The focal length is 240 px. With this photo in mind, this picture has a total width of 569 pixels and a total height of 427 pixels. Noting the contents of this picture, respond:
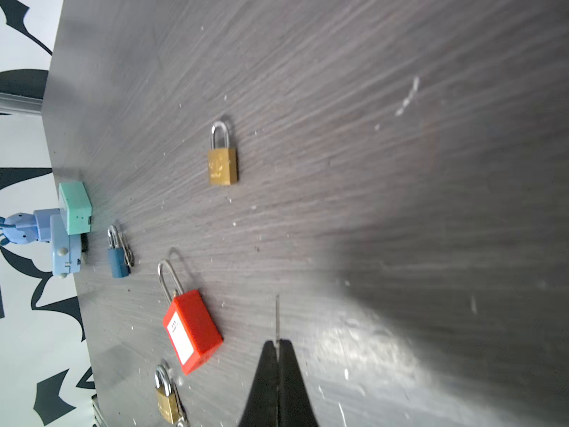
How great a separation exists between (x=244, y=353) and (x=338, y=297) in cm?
9.0

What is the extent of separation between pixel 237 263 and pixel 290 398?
0.098 metres

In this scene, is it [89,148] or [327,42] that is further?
[89,148]

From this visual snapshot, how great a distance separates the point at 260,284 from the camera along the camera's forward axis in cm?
14.4

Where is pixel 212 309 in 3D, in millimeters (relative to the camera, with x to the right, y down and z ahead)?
(-55, 69, 181)

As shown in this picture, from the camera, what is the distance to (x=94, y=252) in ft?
1.328

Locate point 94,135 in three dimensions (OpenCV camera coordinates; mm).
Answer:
(-262, -101, 323)

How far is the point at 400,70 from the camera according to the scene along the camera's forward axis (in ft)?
0.281

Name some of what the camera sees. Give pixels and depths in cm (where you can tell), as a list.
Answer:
- red padlock [192, 333]: 16.7 cm
- key [277, 317]

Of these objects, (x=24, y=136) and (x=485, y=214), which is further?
(x=24, y=136)

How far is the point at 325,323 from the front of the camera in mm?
117

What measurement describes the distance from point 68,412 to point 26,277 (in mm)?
339

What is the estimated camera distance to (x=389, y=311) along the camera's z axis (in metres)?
0.097

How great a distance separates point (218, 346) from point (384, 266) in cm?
13.9

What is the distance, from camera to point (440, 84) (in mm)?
79

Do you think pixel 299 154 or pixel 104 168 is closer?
pixel 299 154

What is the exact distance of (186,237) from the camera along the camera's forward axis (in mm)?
194

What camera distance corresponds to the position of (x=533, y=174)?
68 mm
